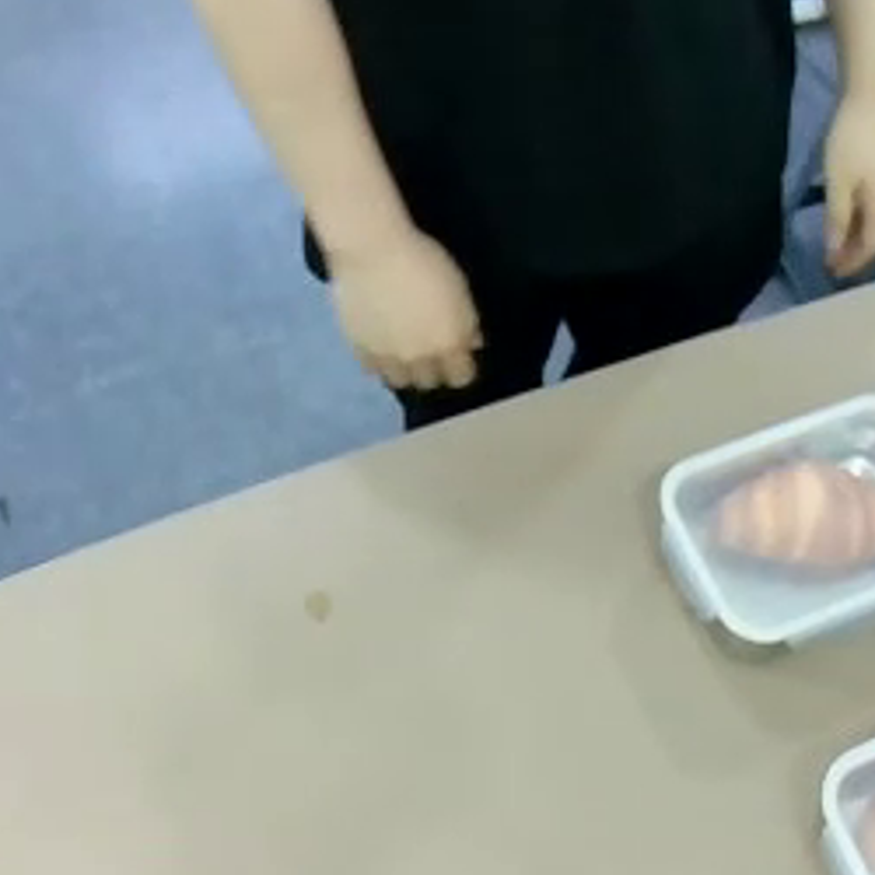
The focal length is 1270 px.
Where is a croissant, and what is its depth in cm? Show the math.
Location: (813, 516)
Edge pixels: (820, 463), (820, 568)
Apparent size = 568 − 463 = 105 px
Physical size ≈ 7.1 cm
Depth = focal length × physical size / apparent size = 1270 × 7.1 / 105 = 85.9 cm
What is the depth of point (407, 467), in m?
0.850
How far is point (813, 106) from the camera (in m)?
2.234
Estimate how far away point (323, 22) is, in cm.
67.2
